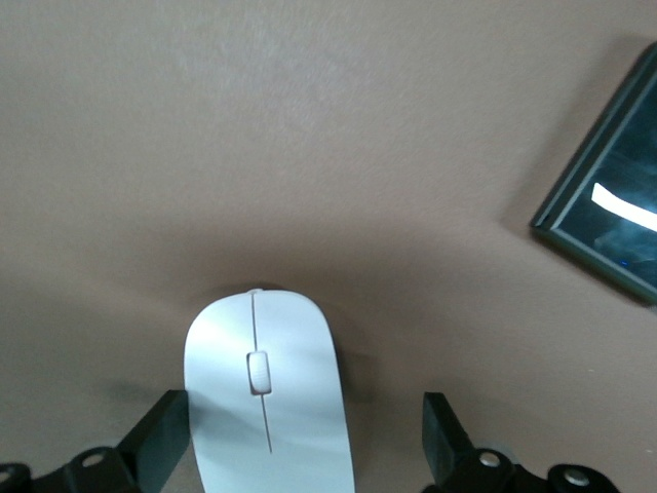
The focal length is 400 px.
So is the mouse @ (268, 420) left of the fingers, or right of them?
left
